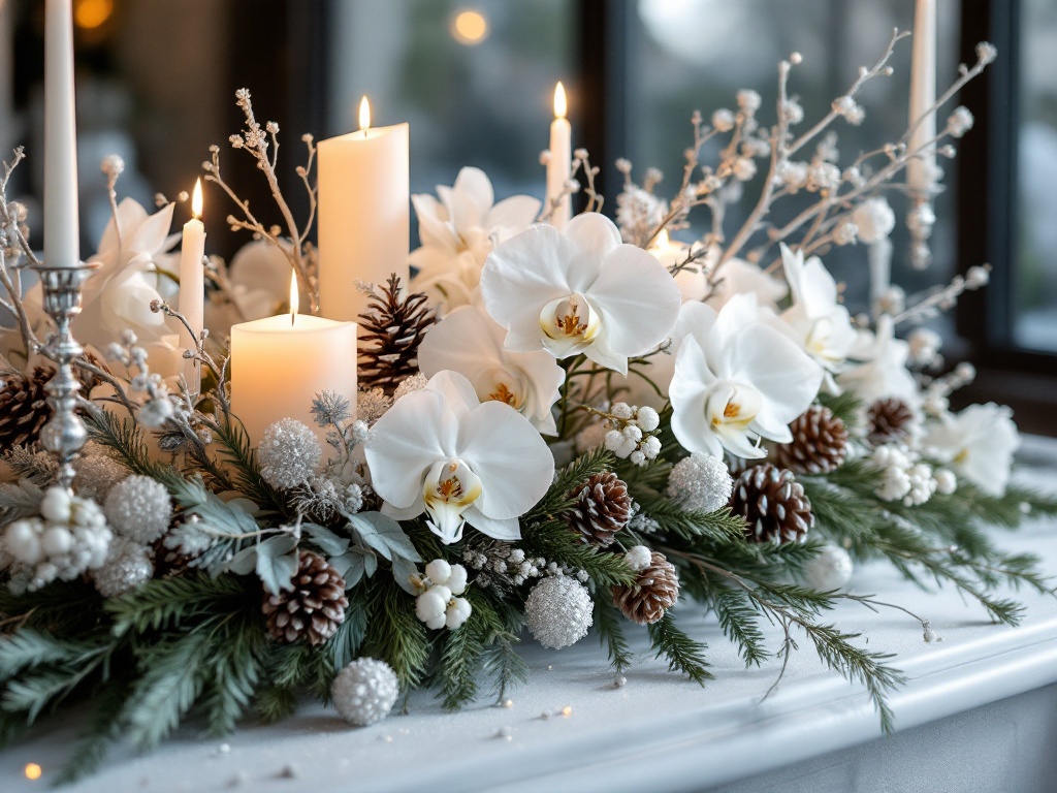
<question>I'd like to know which is nearer the camera: the pine cone at (392,337) or the silver glitter ball at (364,692).</question>
<answer>The silver glitter ball.</answer>
<question>width of the white pillar candle at (362,215) (centimeters)?</question>
<answer>Approx. 6.8 centimetres.</answer>
<question>Distance, the silver glitter ball at (364,692) to the white pillar candle at (362,215) (centimeters)?</question>
<answer>Approx. 37.6 centimetres.</answer>
